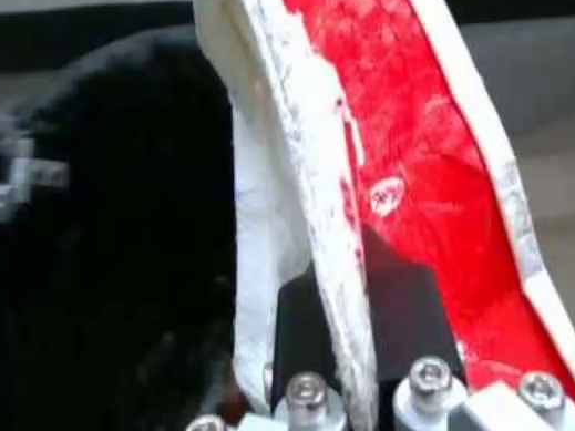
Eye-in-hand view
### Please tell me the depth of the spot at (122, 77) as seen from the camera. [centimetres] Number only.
32

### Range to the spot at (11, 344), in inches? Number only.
12

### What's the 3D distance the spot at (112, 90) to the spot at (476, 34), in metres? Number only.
0.61

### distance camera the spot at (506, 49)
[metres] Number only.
0.80

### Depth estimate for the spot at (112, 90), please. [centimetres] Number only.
32

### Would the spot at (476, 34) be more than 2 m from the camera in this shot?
No

